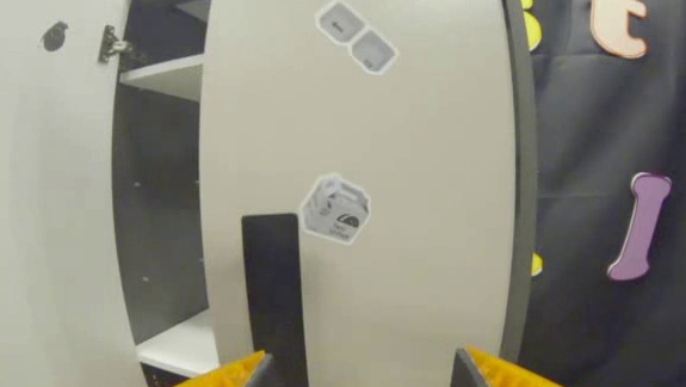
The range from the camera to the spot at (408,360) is 31.3cm.
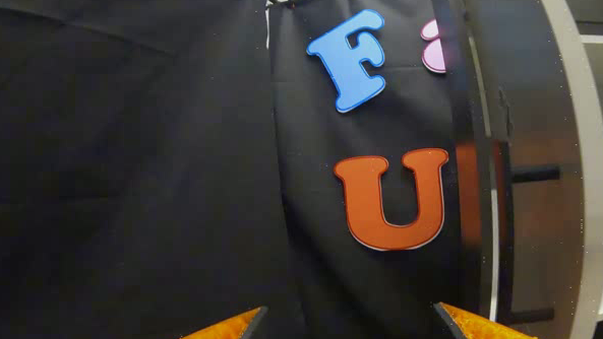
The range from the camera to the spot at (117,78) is 60.1cm.
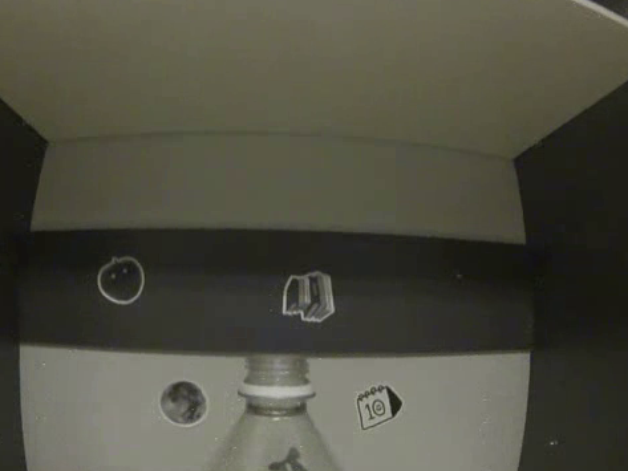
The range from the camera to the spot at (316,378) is 33.4cm.
